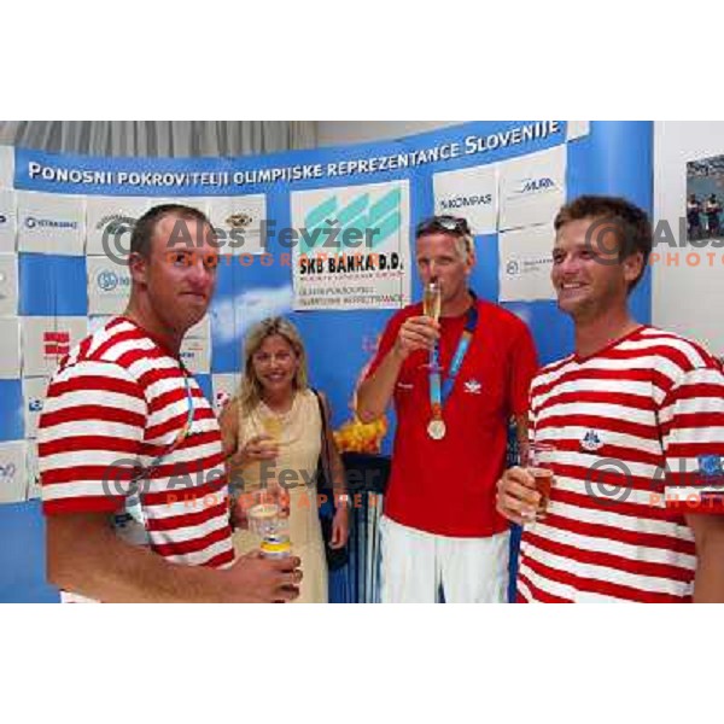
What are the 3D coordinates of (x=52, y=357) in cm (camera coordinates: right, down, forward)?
(-93, -1, 203)

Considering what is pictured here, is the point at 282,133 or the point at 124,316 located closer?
the point at 124,316

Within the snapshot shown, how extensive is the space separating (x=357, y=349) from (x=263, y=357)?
29 cm

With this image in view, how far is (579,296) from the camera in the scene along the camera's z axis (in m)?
1.52

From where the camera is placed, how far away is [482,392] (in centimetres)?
187

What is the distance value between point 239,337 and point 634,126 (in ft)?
4.06

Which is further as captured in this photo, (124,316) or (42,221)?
(42,221)

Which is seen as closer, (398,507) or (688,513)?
(688,513)

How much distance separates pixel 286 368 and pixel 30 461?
2.74ft

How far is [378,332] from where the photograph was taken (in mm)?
2100

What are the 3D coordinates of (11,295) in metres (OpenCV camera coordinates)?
(-1.05, -0.20, 2.02)

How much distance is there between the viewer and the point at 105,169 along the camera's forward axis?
2.01 m

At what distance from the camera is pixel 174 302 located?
1.50 meters

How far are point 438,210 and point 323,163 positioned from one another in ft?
1.23

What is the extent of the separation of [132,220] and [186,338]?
0.38 meters

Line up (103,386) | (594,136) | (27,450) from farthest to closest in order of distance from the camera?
(27,450), (594,136), (103,386)

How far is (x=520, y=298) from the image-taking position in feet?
6.43

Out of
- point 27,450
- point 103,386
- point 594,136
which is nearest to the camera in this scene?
point 103,386

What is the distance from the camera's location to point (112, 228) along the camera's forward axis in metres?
2.02

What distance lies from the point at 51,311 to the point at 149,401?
0.89 m

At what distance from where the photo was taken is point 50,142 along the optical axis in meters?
1.94

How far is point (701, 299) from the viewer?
173 centimetres

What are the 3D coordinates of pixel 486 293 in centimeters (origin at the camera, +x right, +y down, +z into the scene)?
(37, -20, 201)
